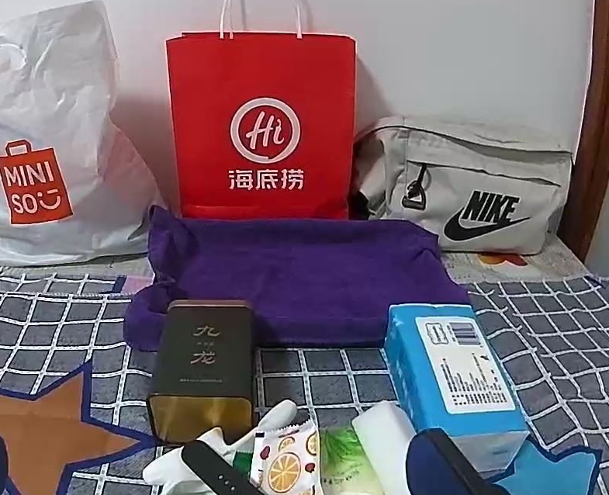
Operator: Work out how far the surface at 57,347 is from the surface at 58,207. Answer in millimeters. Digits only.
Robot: 169
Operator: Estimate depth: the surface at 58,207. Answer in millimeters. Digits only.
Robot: 498
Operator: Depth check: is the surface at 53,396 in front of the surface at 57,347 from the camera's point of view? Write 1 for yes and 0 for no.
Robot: 1
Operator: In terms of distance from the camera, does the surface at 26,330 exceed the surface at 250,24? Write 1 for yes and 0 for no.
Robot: 0
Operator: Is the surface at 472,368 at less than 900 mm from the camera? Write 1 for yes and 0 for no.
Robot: 1
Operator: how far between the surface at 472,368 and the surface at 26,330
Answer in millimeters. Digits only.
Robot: 452
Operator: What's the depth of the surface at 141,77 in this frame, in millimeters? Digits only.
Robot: 633
